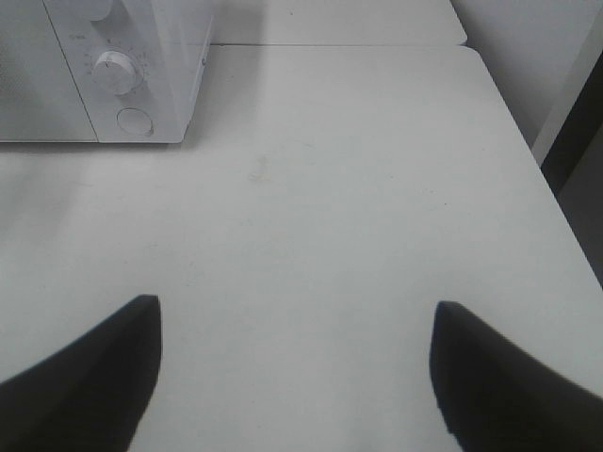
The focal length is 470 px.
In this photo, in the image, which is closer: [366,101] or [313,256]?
[313,256]

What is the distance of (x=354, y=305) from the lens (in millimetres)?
402

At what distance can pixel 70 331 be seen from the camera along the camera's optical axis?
15.22 inches

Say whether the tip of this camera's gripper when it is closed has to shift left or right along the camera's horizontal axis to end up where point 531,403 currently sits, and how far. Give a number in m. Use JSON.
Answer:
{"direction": "right", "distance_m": 0.038}

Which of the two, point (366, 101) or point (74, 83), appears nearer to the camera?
point (74, 83)

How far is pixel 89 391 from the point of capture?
7.9cm

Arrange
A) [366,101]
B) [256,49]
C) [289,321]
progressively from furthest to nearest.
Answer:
1. [256,49]
2. [366,101]
3. [289,321]

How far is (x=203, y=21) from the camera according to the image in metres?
0.62

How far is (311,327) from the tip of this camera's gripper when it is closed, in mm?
276

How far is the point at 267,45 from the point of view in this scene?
0.69 m

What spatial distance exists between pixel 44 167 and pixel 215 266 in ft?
0.79

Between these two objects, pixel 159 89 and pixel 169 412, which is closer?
pixel 169 412

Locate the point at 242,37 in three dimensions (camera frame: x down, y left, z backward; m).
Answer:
(-0.255, 0.088, -0.704)

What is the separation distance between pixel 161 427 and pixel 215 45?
0.53 m

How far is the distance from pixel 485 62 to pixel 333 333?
56.2cm

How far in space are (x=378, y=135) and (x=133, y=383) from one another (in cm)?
49.0

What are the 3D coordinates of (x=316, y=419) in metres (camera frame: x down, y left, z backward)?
(0.151, -0.010, -0.340)

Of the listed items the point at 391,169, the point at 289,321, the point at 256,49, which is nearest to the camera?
the point at 289,321

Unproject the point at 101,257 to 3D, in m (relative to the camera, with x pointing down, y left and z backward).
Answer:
(0.045, 0.185, -0.437)

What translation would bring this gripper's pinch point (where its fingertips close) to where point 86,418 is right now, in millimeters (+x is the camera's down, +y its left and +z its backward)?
(3, 35, 43)

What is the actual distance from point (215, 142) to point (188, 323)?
23.1cm

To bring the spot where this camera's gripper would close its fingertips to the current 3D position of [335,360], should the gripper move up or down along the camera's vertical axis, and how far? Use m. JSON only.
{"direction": "down", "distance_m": 0.087}

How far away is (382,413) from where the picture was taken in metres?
0.34

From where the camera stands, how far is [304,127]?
565 mm

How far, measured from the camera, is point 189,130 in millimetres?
560

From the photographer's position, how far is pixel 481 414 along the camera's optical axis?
0.315 ft

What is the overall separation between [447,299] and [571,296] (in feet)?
0.35
